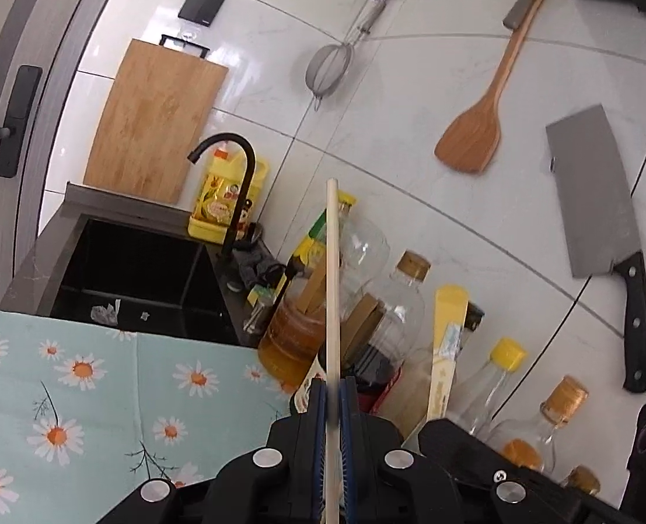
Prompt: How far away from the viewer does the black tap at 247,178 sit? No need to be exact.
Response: That's 0.77 meters.

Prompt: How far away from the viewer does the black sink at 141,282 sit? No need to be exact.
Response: That's 0.83 meters.

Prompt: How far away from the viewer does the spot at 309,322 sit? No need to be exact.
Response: That's 0.48 meters.

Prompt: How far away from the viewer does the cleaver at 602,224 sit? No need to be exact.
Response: That's 0.27 meters.

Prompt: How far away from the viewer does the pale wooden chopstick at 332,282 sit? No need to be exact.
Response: That's 0.14 meters.

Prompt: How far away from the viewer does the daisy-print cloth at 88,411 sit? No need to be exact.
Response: That's 0.30 meters.

